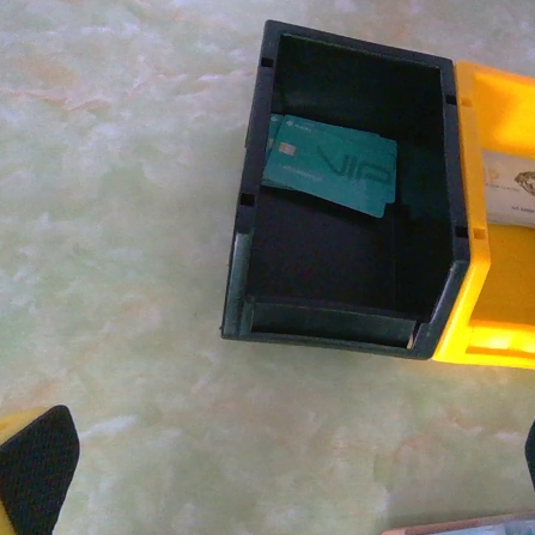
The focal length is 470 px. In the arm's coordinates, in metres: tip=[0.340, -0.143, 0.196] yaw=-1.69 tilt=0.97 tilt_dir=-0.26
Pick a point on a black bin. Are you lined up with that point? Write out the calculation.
Black bin: pixel (324, 274)
Spot straight below the gripper: (234, 450)
Error right in the picture ≈ 0.050 m
Error up in the picture ≈ 0.106 m
Picture right, in the arm's axes = (cos(yaw), sin(yaw)) = (cos(-1.69), sin(-1.69)) = (-0.119, -0.993)
Picture up, in the arm's axes = (-sin(yaw), cos(yaw)) = (0.993, -0.119)
Move = error right × picture right + error up × picture up = 0.050 × (-0.119, -0.993) + 0.106 × (0.993, -0.119) = (0.099, -0.062) m
Goal = tip + move = (0.340, -0.143) + (0.099, -0.062) = (0.439, -0.205) m
Length of the move = √(0.099² + (-0.062)²) = 0.117 m
Lined up (within 0.02 m)? 0.117 ≥ 0.02, so no
